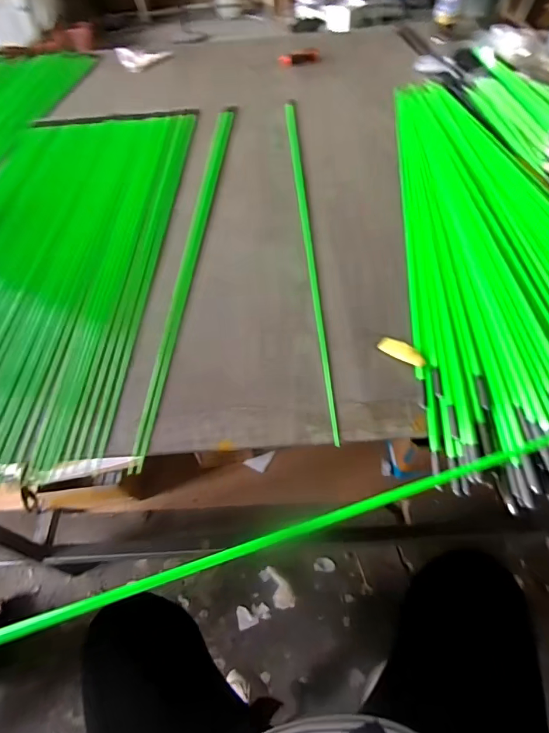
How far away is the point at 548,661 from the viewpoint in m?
0.902

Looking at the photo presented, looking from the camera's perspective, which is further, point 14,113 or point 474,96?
point 14,113

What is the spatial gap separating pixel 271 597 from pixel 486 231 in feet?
3.241

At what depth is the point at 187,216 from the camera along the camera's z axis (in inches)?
28.58

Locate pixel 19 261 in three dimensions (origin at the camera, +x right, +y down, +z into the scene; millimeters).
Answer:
(-438, -180, 682)

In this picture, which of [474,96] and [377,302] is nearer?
[377,302]

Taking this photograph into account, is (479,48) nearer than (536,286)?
No

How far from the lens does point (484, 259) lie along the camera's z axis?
0.553 m

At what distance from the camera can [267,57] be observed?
117.7 centimetres

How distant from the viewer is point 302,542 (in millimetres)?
1104

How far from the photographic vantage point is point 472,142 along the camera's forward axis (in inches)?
30.81

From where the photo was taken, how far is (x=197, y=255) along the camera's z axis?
65.3 centimetres

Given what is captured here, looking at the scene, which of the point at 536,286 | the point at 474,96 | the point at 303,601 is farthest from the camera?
the point at 303,601

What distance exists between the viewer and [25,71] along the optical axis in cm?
122.8

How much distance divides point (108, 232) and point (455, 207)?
59.9 cm

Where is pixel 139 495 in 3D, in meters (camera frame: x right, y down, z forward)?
(-0.349, 0.335, 1.027)

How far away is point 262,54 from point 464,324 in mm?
1158

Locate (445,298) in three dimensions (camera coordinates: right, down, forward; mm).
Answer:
(233, -92, 541)

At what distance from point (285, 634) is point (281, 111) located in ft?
4.225

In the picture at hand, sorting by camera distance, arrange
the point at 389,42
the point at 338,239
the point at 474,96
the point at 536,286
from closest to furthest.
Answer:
the point at 536,286, the point at 338,239, the point at 474,96, the point at 389,42

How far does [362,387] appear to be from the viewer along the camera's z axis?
0.484 metres

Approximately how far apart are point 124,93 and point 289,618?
147.9cm

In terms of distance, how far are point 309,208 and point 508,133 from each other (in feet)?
1.471
